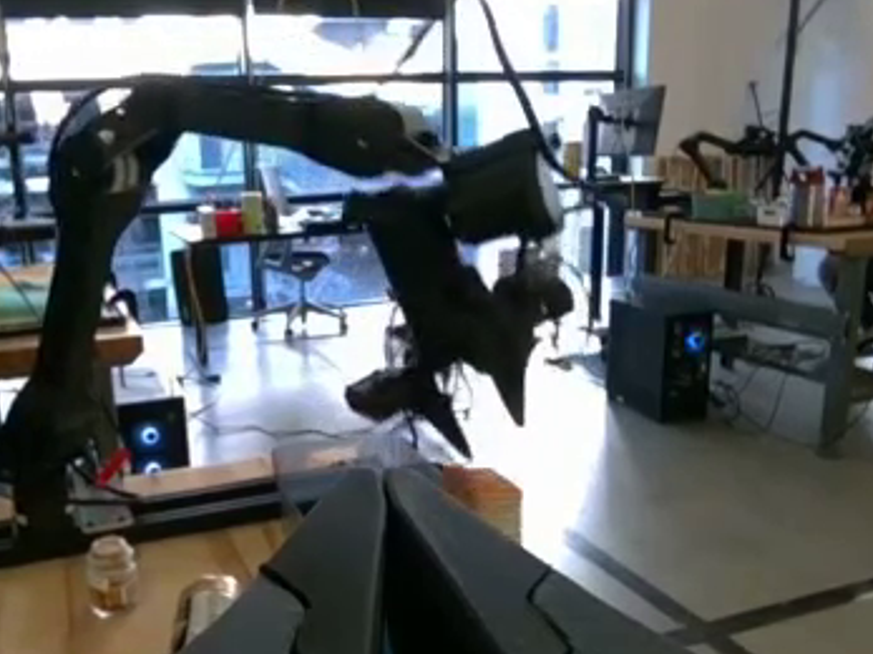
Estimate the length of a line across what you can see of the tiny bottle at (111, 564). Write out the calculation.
Real size: about 6.7 cm
Edge pixels: (111, 537), (111, 615)
Size in the image = 615 - 537 = 78 px
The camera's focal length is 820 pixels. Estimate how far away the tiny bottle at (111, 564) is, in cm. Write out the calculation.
Depth = focal length * real size / size in the image = 820 * 6.7 / 78 = 70.4 cm
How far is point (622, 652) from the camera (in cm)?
6.2
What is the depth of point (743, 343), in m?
3.461
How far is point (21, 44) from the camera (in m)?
3.747
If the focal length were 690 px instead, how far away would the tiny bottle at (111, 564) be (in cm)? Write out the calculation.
Depth = focal length * real size / size in the image = 690 * 6.7 / 78 = 59.3 cm
